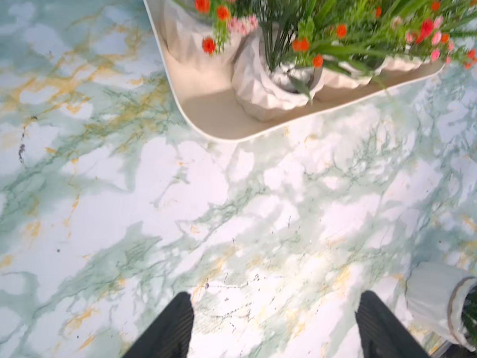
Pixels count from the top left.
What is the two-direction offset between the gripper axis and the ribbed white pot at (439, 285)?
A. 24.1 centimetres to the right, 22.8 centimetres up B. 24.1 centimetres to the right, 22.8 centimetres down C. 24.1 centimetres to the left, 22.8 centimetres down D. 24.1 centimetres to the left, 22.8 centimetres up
B
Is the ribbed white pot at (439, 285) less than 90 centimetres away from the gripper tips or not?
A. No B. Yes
B
